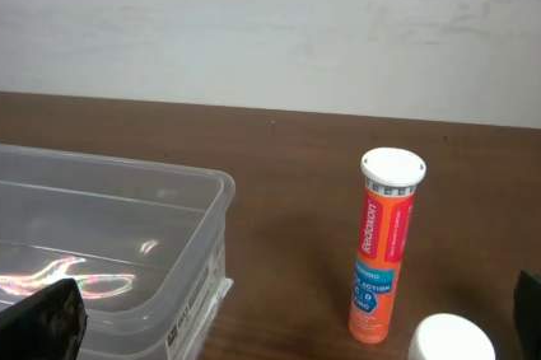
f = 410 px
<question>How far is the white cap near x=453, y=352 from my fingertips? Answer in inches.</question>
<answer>Estimated at 3.6 inches.</answer>
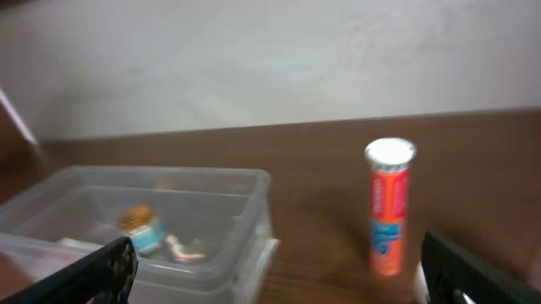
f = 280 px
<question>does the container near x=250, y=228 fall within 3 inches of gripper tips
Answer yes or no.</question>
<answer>No.</answer>
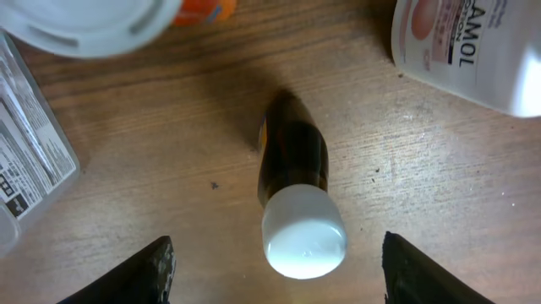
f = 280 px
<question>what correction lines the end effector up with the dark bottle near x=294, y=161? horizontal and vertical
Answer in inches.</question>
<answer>Move 0.4 inches right and 0.8 inches up.</answer>
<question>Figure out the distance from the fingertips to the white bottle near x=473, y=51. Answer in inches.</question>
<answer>Roughly 4.1 inches.</answer>
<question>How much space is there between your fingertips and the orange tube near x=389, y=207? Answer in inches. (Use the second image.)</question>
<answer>About 6.4 inches straight-line.</answer>
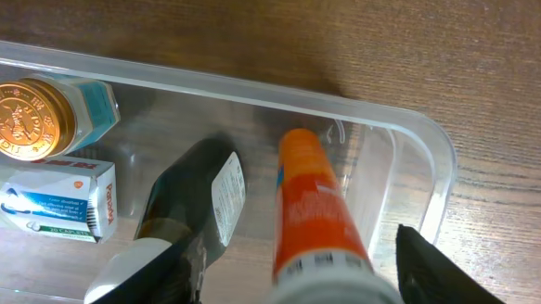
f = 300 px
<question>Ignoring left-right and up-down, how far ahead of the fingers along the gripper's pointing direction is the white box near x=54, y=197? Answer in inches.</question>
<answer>About 2.8 inches, forward only.</answer>
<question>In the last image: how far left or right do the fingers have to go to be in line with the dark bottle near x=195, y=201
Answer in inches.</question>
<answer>Close to 1.6 inches left.</answer>
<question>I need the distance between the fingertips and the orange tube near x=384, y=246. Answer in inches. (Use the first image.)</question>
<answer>About 6.1 inches straight-line.</answer>
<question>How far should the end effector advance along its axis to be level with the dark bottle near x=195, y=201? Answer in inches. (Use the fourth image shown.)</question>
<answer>The dark bottle near x=195, y=201: 1.4 inches.</answer>
